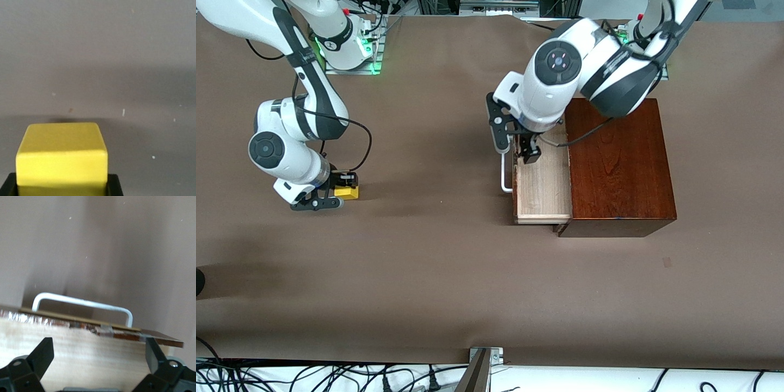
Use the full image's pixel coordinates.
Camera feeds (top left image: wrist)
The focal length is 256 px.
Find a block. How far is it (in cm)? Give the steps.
Pixel: (61, 180)
Opposite edges: (16, 178), (107, 173)
Apparent size = sqrt((107 - 16)^2 + (178 - 173)^2) = 91 px
True size: about 5.0 cm
Depth = focal length * true size / apparent size = 256 * 5.0 / 91 = 14.1 cm
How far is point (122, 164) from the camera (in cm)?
22.2
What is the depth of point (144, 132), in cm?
21.4
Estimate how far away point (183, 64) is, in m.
0.198
